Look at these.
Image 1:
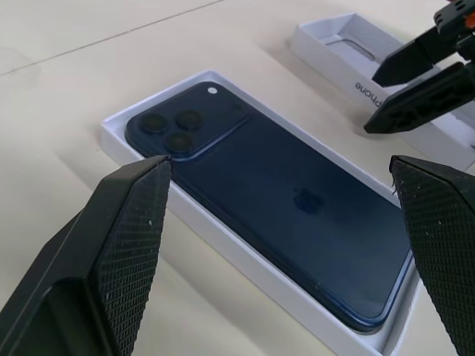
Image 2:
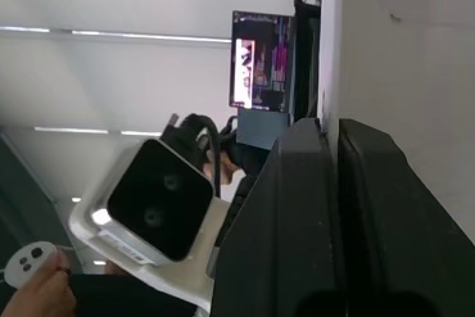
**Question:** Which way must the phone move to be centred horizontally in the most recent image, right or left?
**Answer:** right

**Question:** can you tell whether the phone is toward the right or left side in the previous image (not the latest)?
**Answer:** right

